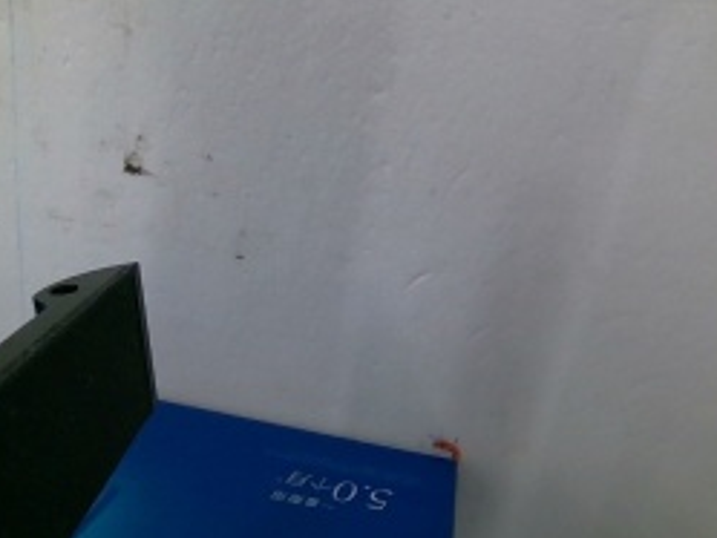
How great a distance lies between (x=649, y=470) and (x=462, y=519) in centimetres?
6.2

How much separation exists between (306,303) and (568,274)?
79mm

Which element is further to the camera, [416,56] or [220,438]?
[220,438]

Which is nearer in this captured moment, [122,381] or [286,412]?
[122,381]

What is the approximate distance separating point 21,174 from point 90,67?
4.2 centimetres

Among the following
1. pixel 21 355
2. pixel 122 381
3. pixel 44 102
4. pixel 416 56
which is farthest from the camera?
pixel 44 102

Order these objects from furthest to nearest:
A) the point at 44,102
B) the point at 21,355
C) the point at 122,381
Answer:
the point at 44,102
the point at 122,381
the point at 21,355

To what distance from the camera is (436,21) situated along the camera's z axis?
0.555 feet

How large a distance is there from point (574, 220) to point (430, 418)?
0.250 feet

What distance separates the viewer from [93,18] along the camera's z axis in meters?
0.185

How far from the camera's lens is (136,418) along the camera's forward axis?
9.7 cm

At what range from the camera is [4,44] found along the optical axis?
0.628 feet

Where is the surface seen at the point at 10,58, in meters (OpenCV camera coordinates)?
(-0.105, -0.064, 0.192)

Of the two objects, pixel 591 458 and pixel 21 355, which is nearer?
pixel 21 355

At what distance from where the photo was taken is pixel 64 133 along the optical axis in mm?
195

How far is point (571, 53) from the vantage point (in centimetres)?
16.5

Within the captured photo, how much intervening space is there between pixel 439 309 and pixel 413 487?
0.053m

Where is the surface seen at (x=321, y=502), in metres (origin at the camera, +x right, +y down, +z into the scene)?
(-0.010, 0.064, 0.171)

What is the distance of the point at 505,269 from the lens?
18.2cm

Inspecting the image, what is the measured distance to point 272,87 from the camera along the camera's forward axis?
18.1 cm

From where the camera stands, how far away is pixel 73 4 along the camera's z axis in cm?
18.5

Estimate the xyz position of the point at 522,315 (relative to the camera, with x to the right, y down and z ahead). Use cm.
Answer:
(4.9, 1.4, 18.5)

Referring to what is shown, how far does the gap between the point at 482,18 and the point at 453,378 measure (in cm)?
10.5
